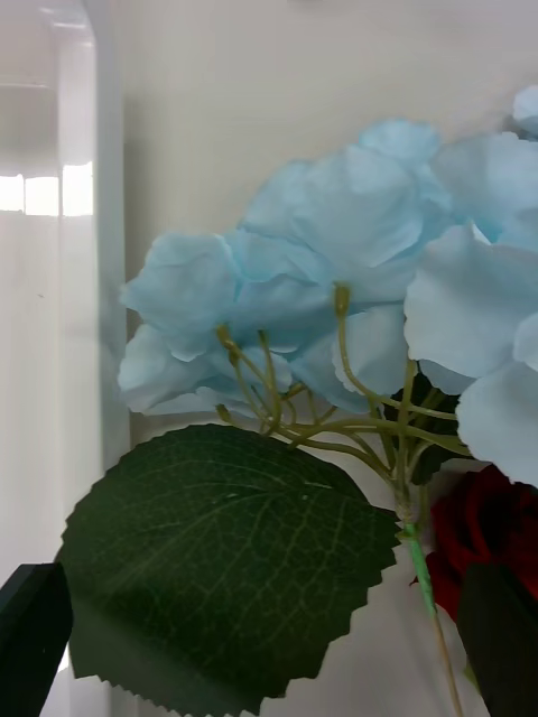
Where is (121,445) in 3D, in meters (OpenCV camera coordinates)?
(-0.052, 0.031, 0.156)

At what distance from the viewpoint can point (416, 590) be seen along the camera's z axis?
190 millimetres

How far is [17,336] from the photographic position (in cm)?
16.7

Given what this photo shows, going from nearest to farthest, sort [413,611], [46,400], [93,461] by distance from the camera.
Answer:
[93,461], [46,400], [413,611]

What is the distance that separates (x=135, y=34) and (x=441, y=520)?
23.9cm

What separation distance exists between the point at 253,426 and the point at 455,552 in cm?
9.1

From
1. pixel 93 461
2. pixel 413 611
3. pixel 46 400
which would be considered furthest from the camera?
pixel 413 611

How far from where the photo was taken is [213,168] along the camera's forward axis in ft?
0.606

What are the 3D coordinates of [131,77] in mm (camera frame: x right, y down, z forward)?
(-56, -118, 182)

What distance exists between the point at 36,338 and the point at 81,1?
0.113 meters

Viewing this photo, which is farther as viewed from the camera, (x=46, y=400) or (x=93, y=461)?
(x=46, y=400)

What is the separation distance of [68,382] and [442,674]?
19.9 cm

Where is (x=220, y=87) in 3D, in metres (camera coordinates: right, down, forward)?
(-0.020, -0.116, 0.186)

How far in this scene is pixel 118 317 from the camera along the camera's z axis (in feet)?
0.504

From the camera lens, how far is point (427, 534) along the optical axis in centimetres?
18.8

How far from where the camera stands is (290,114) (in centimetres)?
18.9

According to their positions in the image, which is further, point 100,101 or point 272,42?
point 272,42

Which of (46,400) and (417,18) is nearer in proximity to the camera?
(46,400)

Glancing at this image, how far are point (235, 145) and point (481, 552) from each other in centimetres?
18.8

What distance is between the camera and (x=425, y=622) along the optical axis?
19.1 cm

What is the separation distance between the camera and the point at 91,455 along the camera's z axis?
0.140 metres

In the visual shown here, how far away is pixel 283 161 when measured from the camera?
18.8cm

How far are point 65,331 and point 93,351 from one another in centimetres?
1.1
